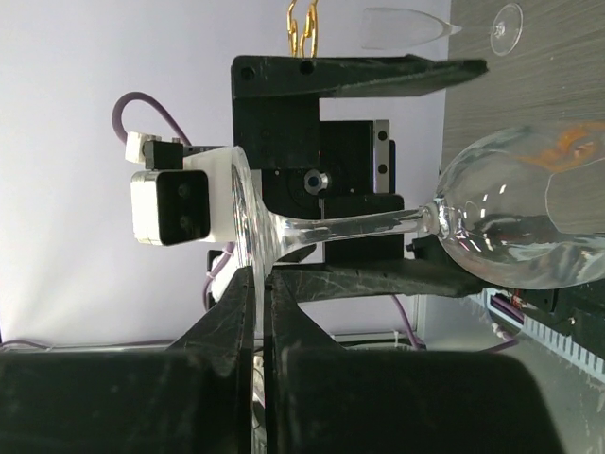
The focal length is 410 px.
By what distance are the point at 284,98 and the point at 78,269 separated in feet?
2.505

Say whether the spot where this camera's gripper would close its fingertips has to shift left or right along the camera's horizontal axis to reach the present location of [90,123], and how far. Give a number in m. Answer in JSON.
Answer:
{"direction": "left", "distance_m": 0.401}

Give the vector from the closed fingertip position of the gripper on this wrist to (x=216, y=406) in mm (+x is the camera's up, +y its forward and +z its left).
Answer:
(-3, -104, -6)

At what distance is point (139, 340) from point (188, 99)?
20.52 inches

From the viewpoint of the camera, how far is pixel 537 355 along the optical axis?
22.32 inches

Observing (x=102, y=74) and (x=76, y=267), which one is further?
(x=76, y=267)

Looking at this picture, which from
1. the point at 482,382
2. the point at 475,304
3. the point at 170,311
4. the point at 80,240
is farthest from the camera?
the point at 170,311

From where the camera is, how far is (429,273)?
20.5 centimetres

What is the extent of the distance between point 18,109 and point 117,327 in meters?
0.483

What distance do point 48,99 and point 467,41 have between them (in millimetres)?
771

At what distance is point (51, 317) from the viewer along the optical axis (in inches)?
32.54

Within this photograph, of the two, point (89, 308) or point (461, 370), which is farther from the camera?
point (89, 308)

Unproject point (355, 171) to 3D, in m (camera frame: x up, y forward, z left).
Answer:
(0.035, 0.260, -0.033)

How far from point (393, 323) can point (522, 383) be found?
37.47 inches

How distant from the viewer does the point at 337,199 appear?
0.246 meters

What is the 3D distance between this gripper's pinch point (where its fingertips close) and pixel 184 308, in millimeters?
776

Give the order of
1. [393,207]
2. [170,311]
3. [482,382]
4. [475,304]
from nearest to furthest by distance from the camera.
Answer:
1. [482,382]
2. [393,207]
3. [475,304]
4. [170,311]

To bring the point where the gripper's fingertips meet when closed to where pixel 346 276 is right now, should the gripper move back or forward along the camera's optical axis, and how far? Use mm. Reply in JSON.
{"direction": "forward", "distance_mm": 64}

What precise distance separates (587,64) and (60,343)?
1014mm

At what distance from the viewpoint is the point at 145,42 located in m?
0.757

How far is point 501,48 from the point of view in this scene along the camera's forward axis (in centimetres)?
62.2

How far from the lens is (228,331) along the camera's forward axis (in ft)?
0.277

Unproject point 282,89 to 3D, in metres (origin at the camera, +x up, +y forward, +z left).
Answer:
(0.072, 0.213, 0.011)

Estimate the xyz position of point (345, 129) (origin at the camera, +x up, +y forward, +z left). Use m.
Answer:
(0.060, 0.255, -0.026)

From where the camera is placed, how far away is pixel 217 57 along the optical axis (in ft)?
2.571

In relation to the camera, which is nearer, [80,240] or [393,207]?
[393,207]

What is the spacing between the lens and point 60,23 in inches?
28.58
